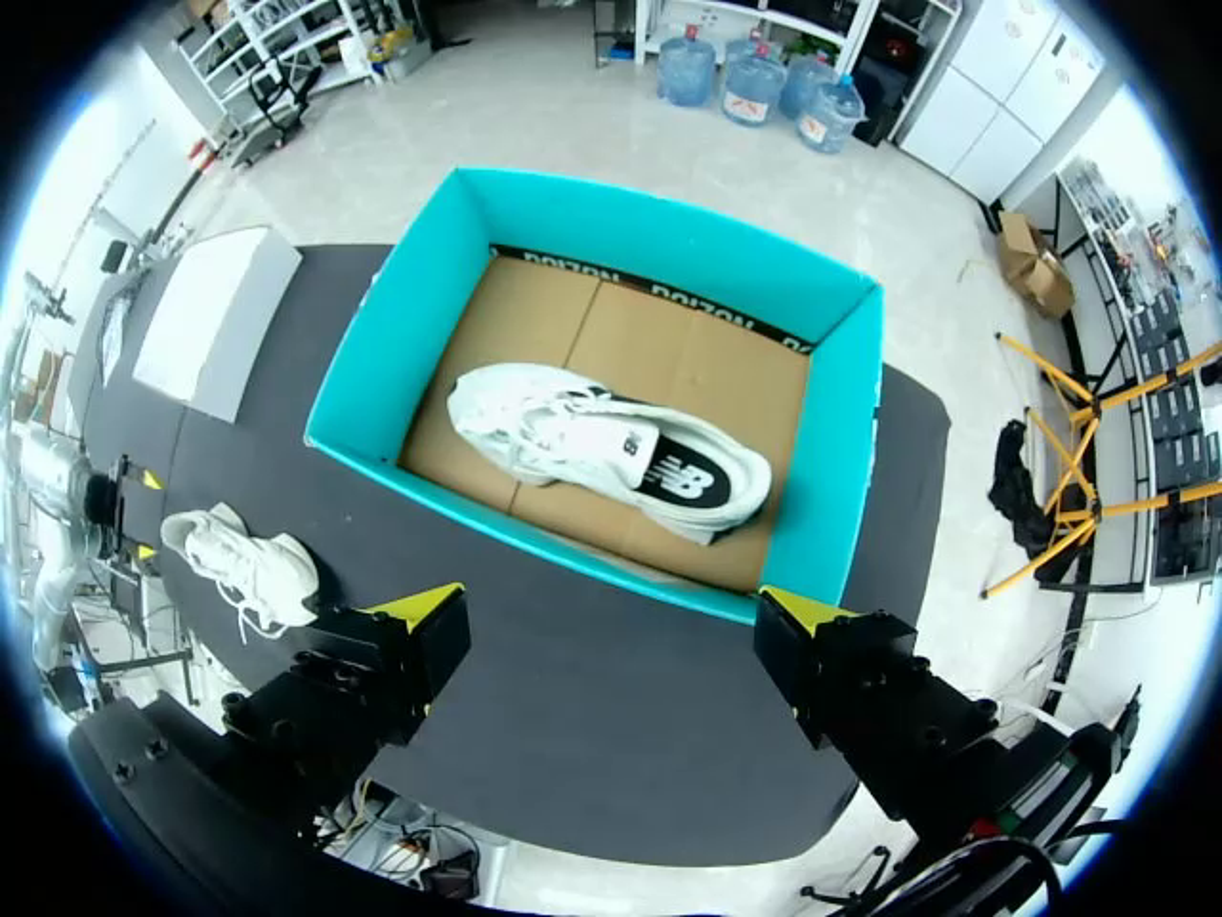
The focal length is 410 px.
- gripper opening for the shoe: 73 millimeters
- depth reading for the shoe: 299 millimeters
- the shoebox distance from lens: 282 millimeters
